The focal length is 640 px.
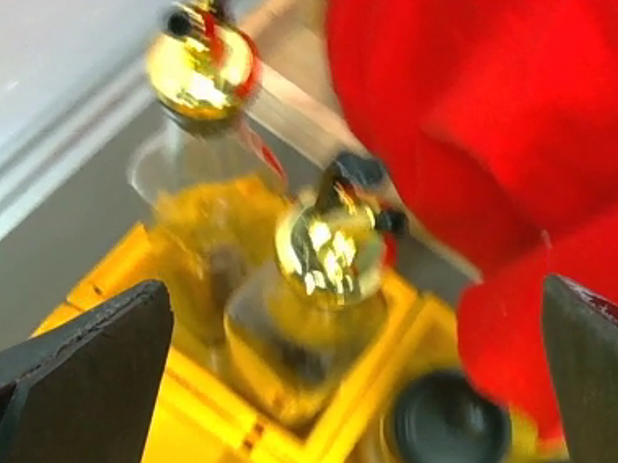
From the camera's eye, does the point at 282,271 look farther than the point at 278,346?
No

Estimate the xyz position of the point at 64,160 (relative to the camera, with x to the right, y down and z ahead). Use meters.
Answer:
(-0.183, -0.054, 0.487)

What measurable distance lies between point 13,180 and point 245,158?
30.7cm

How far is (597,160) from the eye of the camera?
0.182 metres

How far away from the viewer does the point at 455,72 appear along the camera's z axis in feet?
0.973

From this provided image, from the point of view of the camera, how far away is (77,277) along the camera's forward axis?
17.43 inches

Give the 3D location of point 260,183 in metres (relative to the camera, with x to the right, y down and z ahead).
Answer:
(-0.021, -0.021, 0.281)

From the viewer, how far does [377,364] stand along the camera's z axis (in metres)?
0.358

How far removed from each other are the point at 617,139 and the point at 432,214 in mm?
162

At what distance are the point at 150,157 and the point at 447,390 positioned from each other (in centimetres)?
18.1

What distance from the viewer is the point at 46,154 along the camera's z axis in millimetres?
501

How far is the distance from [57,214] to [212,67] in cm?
31.0

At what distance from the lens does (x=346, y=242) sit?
0.178 m

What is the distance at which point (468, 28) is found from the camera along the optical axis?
28.6cm

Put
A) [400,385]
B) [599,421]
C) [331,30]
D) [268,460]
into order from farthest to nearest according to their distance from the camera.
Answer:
[331,30]
[400,385]
[268,460]
[599,421]

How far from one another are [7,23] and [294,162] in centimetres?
22.2

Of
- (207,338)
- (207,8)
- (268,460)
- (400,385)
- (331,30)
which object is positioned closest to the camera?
(207,8)

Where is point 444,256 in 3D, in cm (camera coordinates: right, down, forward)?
(10.0, 1.9, 46.7)

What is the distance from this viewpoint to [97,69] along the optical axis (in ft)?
1.820

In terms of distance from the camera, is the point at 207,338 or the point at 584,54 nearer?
the point at 584,54

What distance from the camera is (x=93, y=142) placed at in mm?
490

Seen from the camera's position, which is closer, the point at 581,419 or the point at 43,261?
the point at 581,419

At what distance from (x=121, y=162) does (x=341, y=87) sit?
0.580 feet
